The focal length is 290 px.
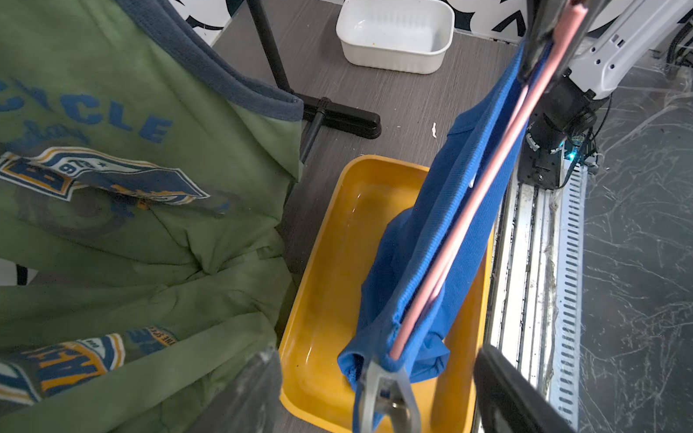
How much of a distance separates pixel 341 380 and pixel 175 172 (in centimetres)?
33.3

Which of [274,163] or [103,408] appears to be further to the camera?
[274,163]

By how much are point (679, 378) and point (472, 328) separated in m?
0.310

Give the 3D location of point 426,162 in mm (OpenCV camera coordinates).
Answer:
(157, -100, 550)

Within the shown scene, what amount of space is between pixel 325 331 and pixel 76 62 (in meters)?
0.390

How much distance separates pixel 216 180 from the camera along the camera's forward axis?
12.68 inches

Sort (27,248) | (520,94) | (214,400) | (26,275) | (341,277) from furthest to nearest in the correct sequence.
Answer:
(341,277) → (26,275) → (27,248) → (520,94) → (214,400)

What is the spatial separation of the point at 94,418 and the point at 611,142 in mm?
769

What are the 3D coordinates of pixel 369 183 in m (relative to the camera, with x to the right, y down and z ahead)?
(0.045, -0.057, 0.523)

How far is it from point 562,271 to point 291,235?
1.489 ft

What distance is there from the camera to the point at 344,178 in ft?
1.557

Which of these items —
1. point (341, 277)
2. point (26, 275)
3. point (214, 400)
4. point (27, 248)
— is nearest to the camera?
point (214, 400)

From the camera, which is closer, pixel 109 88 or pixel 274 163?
pixel 109 88

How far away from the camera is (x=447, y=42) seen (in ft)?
1.908

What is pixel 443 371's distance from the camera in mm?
405

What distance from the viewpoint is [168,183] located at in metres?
0.320

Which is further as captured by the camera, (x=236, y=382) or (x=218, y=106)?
(x=218, y=106)

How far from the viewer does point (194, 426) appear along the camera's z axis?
0.234 feet

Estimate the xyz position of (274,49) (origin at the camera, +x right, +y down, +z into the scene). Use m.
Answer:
(-0.118, -0.262, 0.486)

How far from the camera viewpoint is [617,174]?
1.628 feet

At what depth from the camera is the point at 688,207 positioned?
1.512 feet

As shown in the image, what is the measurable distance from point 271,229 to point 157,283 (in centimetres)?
16.1

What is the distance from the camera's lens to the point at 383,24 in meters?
0.676
